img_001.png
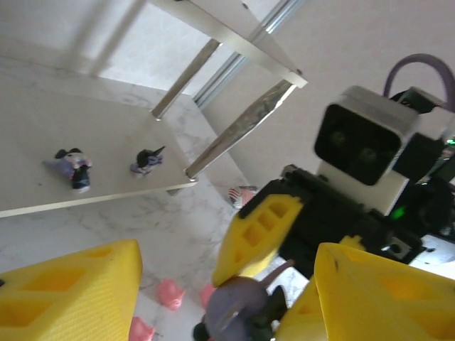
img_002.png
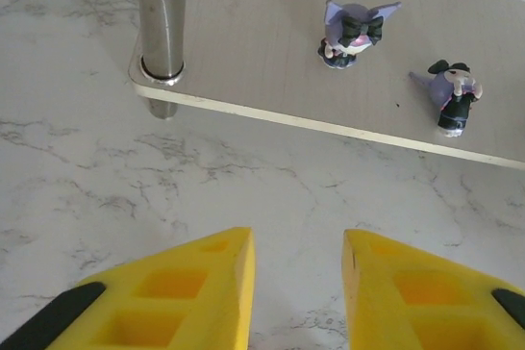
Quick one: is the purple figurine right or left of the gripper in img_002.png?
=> right
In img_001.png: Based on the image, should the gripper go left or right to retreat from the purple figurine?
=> right
